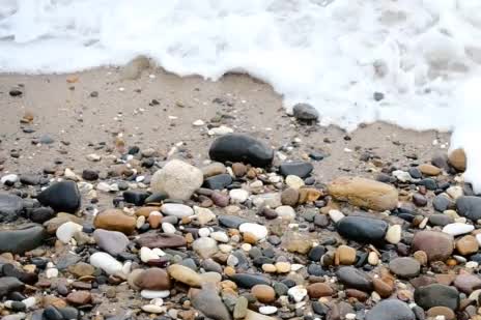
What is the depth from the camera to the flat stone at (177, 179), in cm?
317.0
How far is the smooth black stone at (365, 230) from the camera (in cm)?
295.9
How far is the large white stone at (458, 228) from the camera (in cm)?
305.9
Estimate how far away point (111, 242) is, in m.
2.805
